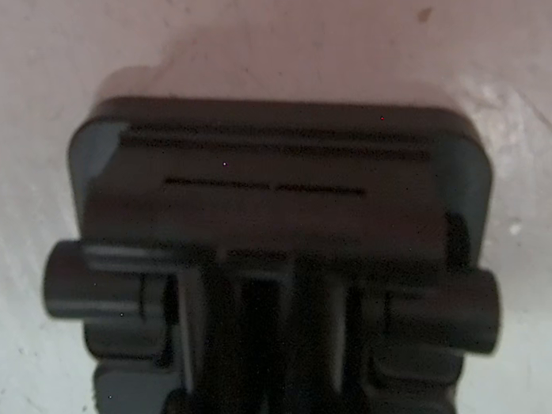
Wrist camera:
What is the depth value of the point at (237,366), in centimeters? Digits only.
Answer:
8.3
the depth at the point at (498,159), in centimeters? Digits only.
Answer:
9.4
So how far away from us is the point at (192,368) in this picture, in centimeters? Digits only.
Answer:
8.5
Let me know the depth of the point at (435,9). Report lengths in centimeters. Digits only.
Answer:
8.2
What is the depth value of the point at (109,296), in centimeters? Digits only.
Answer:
8.3
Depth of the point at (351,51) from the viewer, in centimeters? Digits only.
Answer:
8.6
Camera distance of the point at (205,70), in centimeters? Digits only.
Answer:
9.0
